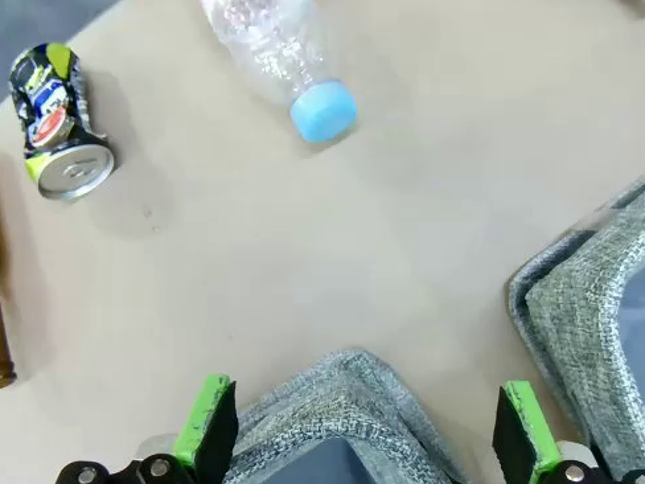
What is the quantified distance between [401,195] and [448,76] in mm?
76

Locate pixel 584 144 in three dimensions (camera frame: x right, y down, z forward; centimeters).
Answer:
(14.3, -5.7, 23.3)

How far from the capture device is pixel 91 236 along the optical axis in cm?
27.3

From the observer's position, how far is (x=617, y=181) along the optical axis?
0.744 ft

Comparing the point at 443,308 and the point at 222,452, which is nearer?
the point at 222,452

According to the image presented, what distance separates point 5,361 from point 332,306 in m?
0.21

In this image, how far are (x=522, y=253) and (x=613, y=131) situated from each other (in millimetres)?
94

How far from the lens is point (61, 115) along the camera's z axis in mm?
247

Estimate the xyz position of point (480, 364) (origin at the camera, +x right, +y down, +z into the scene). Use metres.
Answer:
(0.079, 0.060, 0.223)

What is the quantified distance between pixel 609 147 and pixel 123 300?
0.29m

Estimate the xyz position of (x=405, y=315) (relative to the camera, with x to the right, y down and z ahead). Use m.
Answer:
(0.041, 0.036, 0.234)

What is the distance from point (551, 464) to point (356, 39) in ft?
0.81

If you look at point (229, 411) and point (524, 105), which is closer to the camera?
point (229, 411)

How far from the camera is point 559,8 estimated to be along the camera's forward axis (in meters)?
0.25

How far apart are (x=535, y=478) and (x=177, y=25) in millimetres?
318

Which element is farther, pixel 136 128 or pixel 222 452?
pixel 136 128

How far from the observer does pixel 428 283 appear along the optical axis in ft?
0.77

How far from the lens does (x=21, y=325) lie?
273 mm

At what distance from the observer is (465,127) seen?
9.66 inches

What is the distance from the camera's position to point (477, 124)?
245 mm

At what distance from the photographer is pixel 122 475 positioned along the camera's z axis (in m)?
0.09
